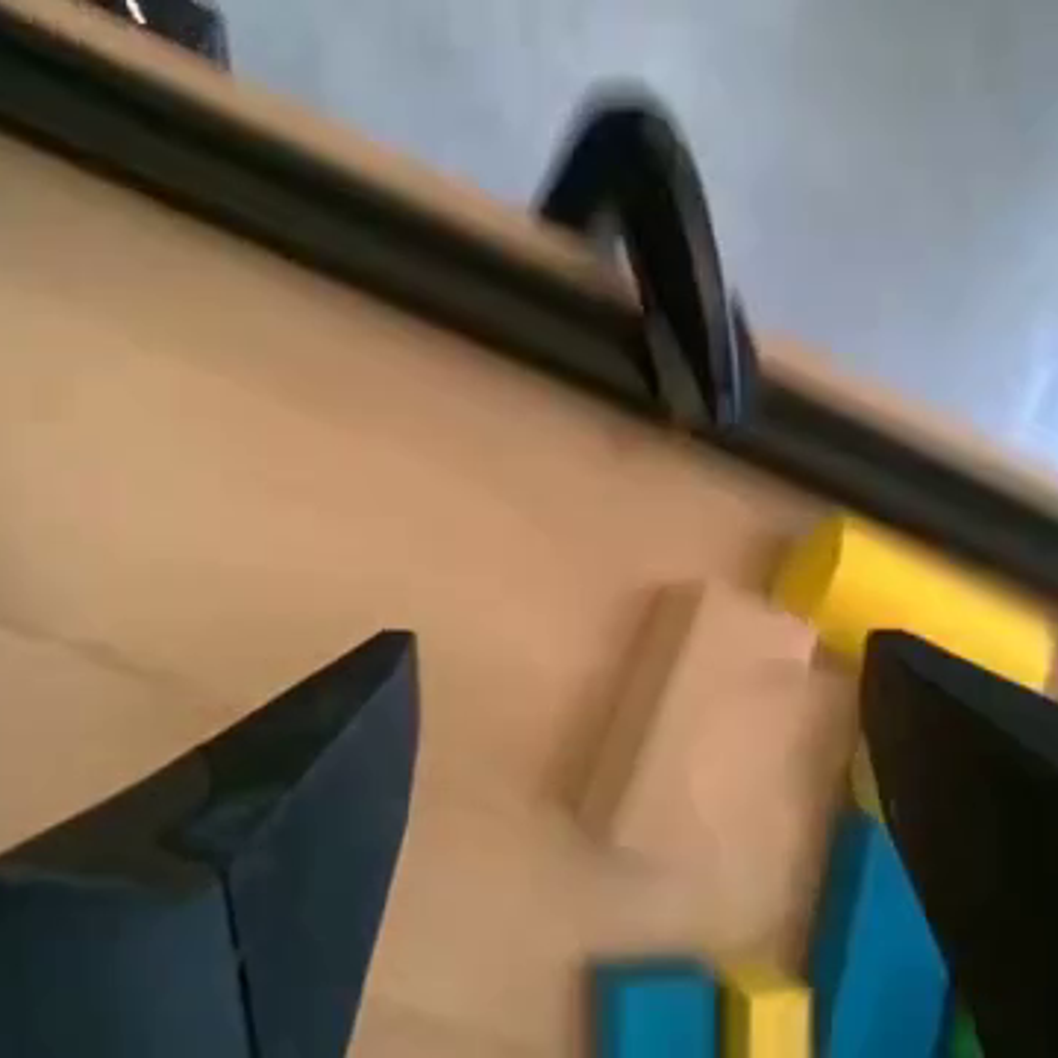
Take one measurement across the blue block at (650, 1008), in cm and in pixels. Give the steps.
Physical size: about 2.9 cm
Endpoints: (592, 1008), (715, 1008)
Size in pixels = 715 - 592 = 123 px
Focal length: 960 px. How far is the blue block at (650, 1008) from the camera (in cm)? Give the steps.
Depth = focal length * physical size / size in pixels = 960 * 2.9 / 123 = 22.6 cm
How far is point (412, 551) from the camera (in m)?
0.230
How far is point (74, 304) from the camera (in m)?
0.219
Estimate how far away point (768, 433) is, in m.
0.234
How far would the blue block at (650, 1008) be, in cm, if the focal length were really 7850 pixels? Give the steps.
Depth = focal length * physical size / size in pixels = 7850 * 2.9 / 123 = 185.1 cm
